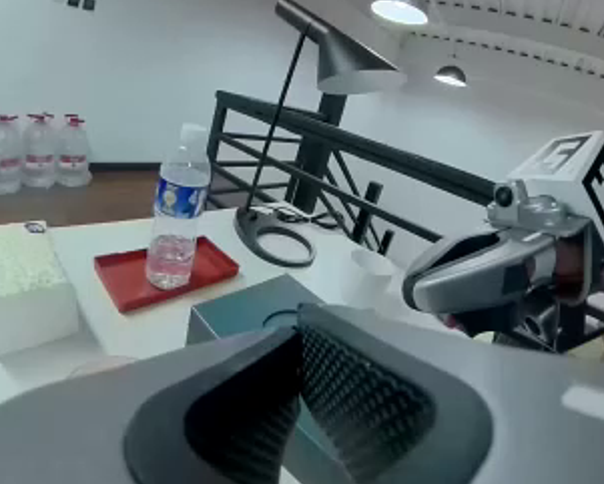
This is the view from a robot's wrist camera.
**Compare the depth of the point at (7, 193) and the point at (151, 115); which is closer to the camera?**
point at (7, 193)

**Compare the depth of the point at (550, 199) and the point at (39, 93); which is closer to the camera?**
point at (550, 199)

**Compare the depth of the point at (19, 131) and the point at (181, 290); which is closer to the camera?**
point at (181, 290)

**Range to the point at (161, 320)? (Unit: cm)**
37

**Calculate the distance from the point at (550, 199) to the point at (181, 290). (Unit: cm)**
43

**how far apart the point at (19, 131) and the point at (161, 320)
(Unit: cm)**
223

